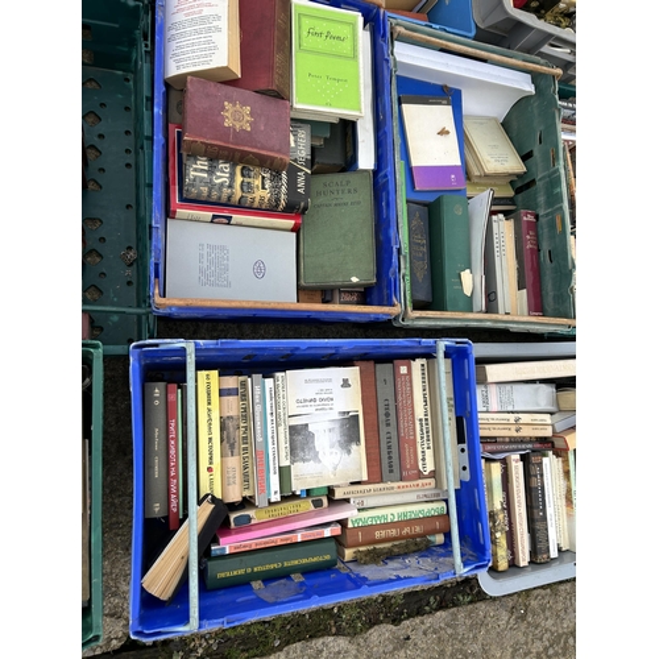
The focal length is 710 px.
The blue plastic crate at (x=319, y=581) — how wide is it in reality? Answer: Around 553 millimetres
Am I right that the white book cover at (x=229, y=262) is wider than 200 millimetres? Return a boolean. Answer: False
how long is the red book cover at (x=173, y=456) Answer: Around 223 millimetres
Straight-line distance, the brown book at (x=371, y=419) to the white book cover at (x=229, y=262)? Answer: Around 355 millimetres
